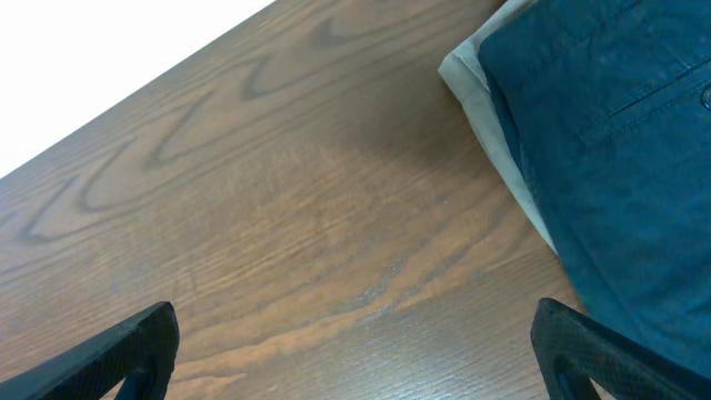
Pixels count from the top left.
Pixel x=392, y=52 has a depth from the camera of 33.5 cm.
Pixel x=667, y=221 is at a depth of 21.5 cm.
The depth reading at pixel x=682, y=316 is 20.4 cm.
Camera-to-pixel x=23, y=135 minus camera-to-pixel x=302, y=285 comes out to 11.6 cm.
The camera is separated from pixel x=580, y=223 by 23.0 cm.
